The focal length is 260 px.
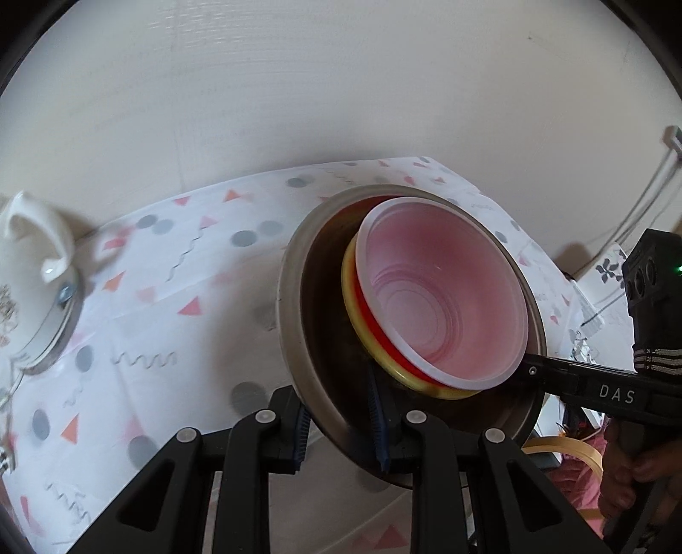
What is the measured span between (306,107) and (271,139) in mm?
80

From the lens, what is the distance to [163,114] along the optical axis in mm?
214

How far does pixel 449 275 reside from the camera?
156 millimetres

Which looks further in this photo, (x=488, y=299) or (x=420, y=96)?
(x=420, y=96)

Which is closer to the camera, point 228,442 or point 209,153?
point 228,442

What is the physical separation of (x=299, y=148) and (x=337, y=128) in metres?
0.08

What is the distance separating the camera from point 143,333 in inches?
7.47

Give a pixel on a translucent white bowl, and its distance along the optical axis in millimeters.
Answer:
(443,298), 155 millimeters

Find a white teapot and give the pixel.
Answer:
[34,273]

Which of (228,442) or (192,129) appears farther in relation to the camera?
(192,129)

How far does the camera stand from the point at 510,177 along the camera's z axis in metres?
0.73

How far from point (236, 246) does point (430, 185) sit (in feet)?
1.34

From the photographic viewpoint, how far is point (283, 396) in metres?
0.09

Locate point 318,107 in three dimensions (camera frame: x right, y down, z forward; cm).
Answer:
(-3.5, -30.9, 35.0)

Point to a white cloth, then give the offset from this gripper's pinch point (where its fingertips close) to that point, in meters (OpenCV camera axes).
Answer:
(171,273), offset (-0.177, -0.058, 0.104)

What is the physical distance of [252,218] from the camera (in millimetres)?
309

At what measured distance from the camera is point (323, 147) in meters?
0.42

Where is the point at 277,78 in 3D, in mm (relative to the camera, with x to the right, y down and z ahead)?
(-88, -310, 271)

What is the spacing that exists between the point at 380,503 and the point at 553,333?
14.00 inches

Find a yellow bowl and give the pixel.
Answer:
(367, 341)

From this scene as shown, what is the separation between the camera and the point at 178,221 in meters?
0.28
